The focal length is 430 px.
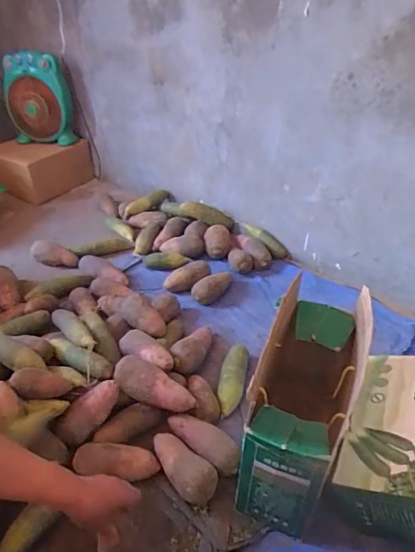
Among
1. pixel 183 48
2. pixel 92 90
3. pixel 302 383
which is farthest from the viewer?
pixel 92 90

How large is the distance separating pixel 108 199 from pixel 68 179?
24.5 cm

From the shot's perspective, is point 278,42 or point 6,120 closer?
point 278,42

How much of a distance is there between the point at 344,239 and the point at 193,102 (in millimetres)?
643

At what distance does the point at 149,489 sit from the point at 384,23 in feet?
3.684

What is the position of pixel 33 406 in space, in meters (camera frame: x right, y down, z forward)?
(-0.336, 0.253, 0.826)

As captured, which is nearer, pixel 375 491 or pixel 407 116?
pixel 375 491

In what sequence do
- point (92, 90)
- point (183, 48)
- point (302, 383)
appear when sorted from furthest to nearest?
1. point (92, 90)
2. point (183, 48)
3. point (302, 383)

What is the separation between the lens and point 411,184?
3.752 feet

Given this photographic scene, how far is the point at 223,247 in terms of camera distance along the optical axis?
1.434 meters

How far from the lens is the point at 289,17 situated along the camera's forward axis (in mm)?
1082

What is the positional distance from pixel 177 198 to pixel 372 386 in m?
1.001

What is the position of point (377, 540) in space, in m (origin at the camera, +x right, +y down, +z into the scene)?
(0.307, 0.478, 0.788)

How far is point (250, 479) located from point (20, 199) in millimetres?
1295

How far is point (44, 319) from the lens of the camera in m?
1.064

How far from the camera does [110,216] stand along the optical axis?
5.076ft

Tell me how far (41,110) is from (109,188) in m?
0.374

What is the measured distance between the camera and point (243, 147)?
1399mm

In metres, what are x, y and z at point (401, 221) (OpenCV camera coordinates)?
(0.532, -0.150, 1.201)

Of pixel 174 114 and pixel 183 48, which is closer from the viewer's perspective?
pixel 183 48

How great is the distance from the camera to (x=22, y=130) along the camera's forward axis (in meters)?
1.580

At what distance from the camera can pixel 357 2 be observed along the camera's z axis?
3.221ft

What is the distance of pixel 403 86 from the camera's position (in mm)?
1057
